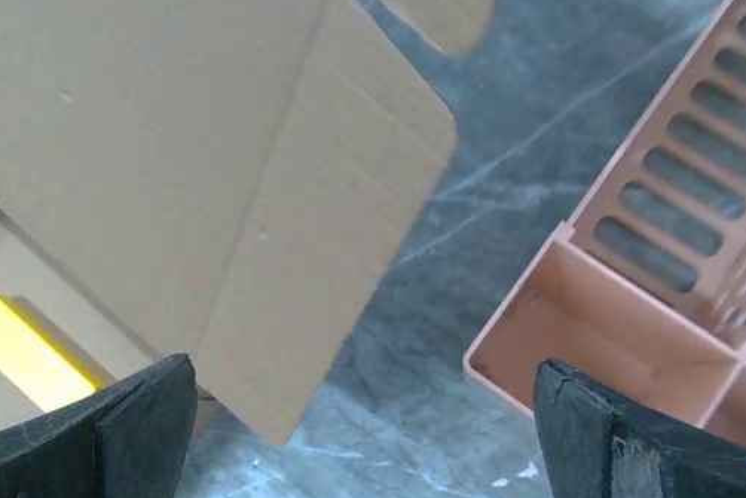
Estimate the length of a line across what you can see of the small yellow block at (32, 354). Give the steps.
Physical size: about 3.1 cm
Opposite edges: (10, 379), (48, 337)
Size in pixels = sqrt((48 - 10)^2 + (379 - 337)^2) = 57 px
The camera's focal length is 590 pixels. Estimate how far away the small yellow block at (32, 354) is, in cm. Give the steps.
Distance from the camera = focal length * physical size / size in pixels = 590 * 3.1 / 57 = 32.1 cm
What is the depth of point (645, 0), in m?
0.33
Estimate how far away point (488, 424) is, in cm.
30.2
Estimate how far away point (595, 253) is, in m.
0.31
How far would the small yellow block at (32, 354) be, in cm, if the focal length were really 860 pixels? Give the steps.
Distance from the camera = focal length * physical size / size in pixels = 860 * 3.1 / 57 = 46.8 cm
